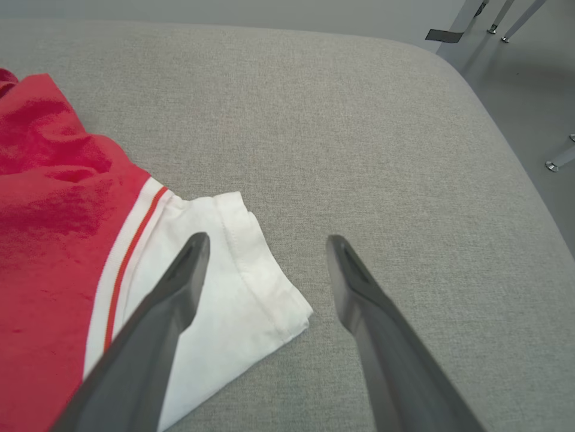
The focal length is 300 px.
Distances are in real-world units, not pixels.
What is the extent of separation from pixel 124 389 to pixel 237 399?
0.119m

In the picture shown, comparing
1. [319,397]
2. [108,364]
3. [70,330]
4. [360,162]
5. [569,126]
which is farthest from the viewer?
[569,126]

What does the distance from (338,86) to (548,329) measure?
0.259 m

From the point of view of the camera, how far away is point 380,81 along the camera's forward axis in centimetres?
32.2

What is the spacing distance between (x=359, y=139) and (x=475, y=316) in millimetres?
158

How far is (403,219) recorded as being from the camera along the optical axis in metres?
0.229

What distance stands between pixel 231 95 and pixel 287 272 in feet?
0.563

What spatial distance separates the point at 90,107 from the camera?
22.7 cm

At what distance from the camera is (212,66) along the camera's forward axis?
0.933 feet

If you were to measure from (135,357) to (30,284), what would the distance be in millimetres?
137

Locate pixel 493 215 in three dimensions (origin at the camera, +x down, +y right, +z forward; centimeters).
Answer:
(-0.1, 16.6, 25.1)

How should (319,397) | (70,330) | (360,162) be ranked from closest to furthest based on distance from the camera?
(70,330)
(319,397)
(360,162)

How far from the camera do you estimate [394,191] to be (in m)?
0.241

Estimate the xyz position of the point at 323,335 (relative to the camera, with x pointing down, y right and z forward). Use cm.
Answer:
(7.1, 2.1, 17.8)

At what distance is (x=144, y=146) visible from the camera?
216mm

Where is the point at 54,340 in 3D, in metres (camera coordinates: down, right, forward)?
(0.065, -0.120, 0.138)

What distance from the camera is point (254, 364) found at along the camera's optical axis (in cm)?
16.4

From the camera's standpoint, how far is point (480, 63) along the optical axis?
3.929 feet

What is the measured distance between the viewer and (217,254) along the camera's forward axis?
17.8 centimetres

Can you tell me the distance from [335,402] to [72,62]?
35.3cm

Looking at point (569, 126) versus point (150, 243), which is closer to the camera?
point (150, 243)

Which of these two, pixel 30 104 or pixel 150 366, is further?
pixel 30 104

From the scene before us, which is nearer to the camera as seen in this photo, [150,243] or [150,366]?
[150,366]
